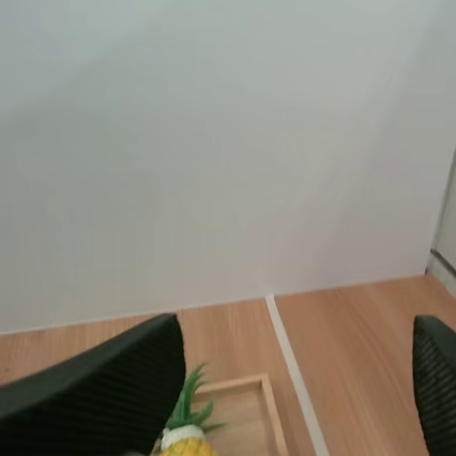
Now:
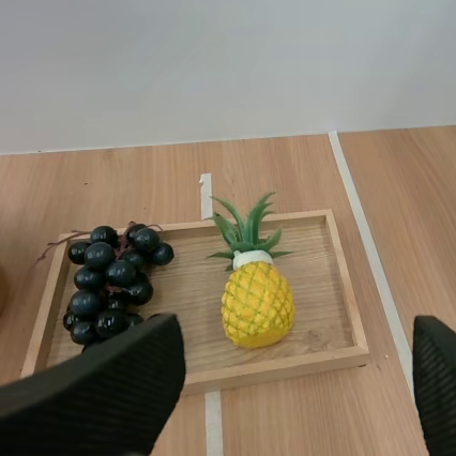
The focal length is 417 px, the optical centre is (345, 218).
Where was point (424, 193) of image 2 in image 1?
[358, 348]
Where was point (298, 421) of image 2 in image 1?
out of view
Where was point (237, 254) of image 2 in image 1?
[166, 432]
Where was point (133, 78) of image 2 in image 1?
[74, 260]
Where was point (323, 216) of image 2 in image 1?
[259, 382]
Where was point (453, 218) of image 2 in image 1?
[388, 371]
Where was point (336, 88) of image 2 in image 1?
[270, 256]
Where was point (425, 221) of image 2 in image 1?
[361, 376]
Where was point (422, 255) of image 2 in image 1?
[360, 412]
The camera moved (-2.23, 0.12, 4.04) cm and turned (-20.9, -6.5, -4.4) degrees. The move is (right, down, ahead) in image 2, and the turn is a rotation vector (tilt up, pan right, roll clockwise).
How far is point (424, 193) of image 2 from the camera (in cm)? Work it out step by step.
In image 1: (358, 348)
Lens distortion: small
Without the rotation = (358, 348) rotated by (20.9, 6.5, 4.4) degrees = (401, 195)
Shift in x = 401 − 424 = -23 px
Pixels from centre = 401 − 345 = 56 px
Depth = (focal length × move right − pixels from centre × move ahead) ÷ shift = (417 × (-2.23) − 56 × 4.04) ÷ (-23) = (-929.91 − 226.24) ÷ (-23) = -1156.15 ÷ (-23) = 50.3 cm
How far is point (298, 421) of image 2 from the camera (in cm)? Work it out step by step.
In image 1: out of view, so can't triangulate
Estimated depth ≈ 32.6 cm
